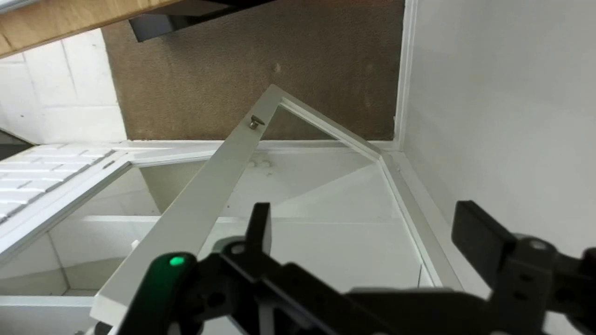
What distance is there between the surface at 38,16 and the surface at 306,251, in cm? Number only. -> 65.3
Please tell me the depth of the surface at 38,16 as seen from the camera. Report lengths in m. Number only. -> 0.512
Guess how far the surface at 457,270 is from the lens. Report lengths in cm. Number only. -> 67.5
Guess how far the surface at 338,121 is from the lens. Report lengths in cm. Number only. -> 128.8
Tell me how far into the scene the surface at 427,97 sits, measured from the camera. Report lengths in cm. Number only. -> 95.6
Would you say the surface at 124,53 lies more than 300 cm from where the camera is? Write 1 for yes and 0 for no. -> 0
